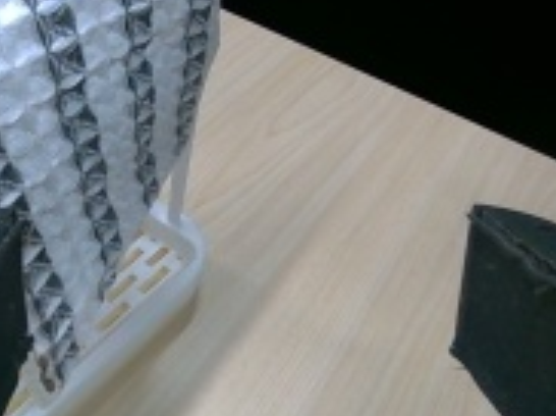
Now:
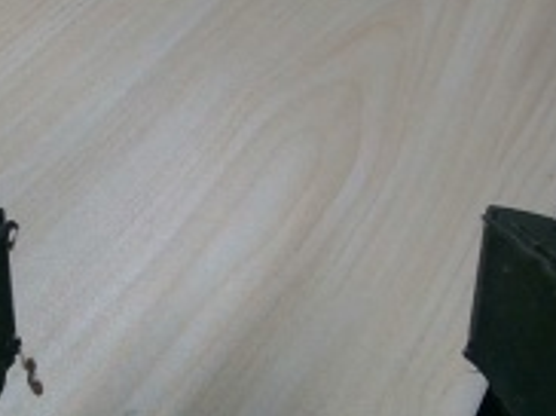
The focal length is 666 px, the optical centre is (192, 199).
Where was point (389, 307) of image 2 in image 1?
out of view
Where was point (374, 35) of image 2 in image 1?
out of view
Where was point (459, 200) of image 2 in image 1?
out of view
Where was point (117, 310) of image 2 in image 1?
out of view
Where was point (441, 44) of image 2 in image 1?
out of view
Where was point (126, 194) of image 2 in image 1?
out of view
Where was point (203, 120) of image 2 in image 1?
out of view
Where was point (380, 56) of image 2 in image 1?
out of view
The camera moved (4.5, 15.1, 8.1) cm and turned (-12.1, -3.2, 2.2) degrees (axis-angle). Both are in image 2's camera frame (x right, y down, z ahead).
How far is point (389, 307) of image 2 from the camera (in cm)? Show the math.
Match in image 1: out of view, so can't triangulate
Depth by eye ≈ 14.5 cm
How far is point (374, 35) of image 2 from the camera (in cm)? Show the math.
Match in image 1: out of view, so can't triangulate
Depth by eye ≈ 19.4 cm
